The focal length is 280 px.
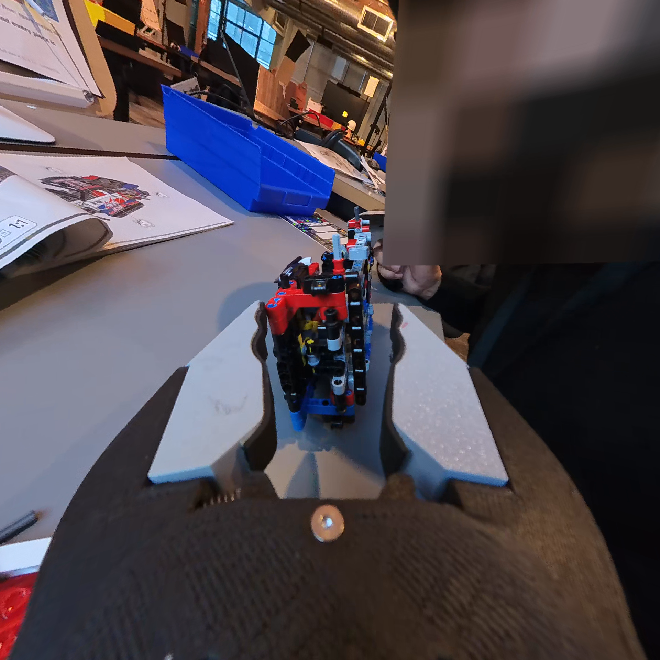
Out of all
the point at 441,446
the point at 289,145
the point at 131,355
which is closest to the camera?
the point at 441,446

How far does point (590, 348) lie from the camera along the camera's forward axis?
8.64 inches

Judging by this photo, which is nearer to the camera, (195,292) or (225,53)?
(195,292)

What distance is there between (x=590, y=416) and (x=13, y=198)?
0.448 meters

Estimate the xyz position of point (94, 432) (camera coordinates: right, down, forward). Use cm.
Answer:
(-12.3, 5.4, 14.5)

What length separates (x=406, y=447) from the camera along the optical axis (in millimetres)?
68

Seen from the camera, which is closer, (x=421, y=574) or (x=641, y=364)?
(x=421, y=574)

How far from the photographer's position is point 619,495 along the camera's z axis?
0.203m

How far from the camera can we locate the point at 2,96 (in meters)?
0.285

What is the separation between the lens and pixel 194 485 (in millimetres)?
59

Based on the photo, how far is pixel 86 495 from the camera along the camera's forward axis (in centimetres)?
5.7

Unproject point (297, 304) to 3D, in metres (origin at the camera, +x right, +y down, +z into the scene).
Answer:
(-0.016, -0.013, 0.139)

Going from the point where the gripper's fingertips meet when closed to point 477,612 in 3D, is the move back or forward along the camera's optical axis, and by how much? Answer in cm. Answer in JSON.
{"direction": "back", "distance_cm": 11.2}

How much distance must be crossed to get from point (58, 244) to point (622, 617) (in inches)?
12.94

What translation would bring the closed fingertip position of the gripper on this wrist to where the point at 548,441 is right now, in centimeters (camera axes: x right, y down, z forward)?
(19.6, 11.5, 9.6)

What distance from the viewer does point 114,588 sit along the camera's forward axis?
0.139 feet

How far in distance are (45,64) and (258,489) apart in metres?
0.519

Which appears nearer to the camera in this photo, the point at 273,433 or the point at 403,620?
the point at 403,620

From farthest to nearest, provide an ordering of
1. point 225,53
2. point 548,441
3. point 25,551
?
point 225,53
point 548,441
point 25,551

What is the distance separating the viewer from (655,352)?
0.189 metres

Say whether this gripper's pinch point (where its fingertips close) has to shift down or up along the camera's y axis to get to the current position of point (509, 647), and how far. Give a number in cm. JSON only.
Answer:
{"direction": "down", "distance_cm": 5.8}

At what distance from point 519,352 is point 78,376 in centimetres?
35.0

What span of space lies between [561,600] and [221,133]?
23.41 inches

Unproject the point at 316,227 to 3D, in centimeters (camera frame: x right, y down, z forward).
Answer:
(-2.8, -21.3, 57.5)

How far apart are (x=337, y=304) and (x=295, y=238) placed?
1.244 ft

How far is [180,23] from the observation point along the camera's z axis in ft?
15.672

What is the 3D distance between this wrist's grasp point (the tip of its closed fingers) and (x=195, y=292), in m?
0.172
